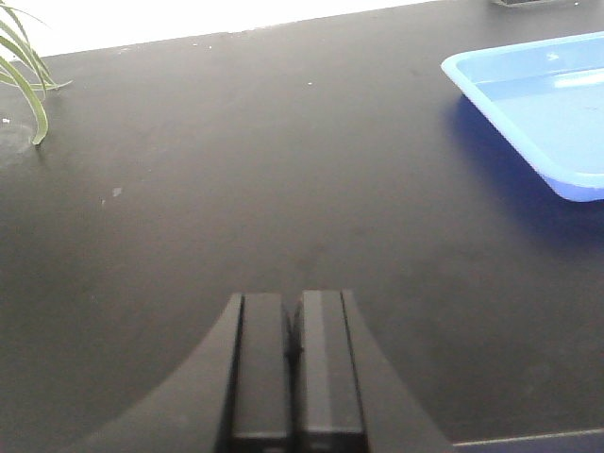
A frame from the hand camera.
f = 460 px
Which is farther out, the spot at pixel (319,333) or the spot at pixel (321,138)?
Options: the spot at pixel (319,333) | the spot at pixel (321,138)
Answer: the spot at pixel (321,138)
Please compare the spot at pixel (586,305) and the spot at pixel (132,180) and say which is nearer to the camera.
Options: the spot at pixel (586,305) | the spot at pixel (132,180)
Answer: the spot at pixel (586,305)
I need the actual distance from the spot at pixel (132,180) to the spot at pixel (321,138), not the on-screen one.
Options: 35.3 cm | 67.6 cm | 9.6 cm | 18.4 cm
Answer: 18.4 cm
Which of the spot at pixel (388,230) and the spot at pixel (426,325) is at the front, depth-wise?
Options: the spot at pixel (388,230) | the spot at pixel (426,325)
Answer: the spot at pixel (426,325)
Under 5 cm from the camera, the spot at pixel (357,390)?
Options: No | Yes
Answer: No
